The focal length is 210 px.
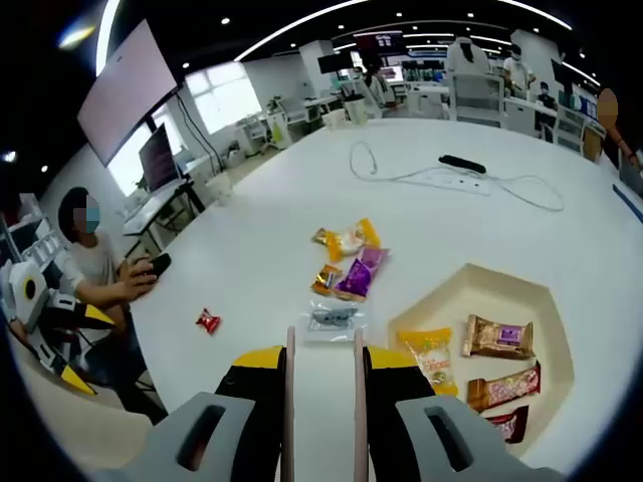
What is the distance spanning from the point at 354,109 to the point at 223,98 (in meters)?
4.763

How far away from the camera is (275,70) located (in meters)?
4.163

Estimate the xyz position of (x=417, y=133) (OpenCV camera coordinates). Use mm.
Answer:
(316, -393, 599)

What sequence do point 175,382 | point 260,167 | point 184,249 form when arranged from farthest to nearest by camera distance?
point 260,167 → point 184,249 → point 175,382

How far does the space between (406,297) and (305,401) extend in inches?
6.16

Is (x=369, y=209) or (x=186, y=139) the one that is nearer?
(x=369, y=209)

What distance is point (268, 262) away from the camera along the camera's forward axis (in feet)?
1.097

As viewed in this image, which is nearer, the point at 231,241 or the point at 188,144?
the point at 231,241

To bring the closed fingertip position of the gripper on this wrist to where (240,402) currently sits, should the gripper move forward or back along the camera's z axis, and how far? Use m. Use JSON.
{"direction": "back", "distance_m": 0.076}

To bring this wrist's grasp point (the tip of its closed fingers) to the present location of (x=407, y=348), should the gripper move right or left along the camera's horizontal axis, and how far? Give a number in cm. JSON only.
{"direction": "right", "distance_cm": 6.2}

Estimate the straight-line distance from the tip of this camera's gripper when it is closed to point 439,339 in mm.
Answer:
107

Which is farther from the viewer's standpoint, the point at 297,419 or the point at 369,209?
the point at 369,209

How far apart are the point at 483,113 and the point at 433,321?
68.25 inches

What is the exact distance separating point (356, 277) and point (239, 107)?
17.847 ft

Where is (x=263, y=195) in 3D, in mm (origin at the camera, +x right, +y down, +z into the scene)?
(-160, -140, 533)

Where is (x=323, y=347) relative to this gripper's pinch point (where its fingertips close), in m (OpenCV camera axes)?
(-0.013, 0.051, 0.083)

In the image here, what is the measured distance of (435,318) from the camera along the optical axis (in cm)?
19.0

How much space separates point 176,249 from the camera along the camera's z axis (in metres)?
0.492

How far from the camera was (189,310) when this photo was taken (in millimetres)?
307

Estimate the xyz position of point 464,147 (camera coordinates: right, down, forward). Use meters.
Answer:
(0.396, -0.287, 0.456)

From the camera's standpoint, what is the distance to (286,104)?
9.889ft

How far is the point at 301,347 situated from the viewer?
217 millimetres

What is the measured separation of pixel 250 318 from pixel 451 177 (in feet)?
1.467

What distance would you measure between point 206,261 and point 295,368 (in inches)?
12.09

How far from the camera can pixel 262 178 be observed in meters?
0.642

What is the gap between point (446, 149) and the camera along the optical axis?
465 millimetres

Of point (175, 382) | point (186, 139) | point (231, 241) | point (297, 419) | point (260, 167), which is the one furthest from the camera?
point (186, 139)
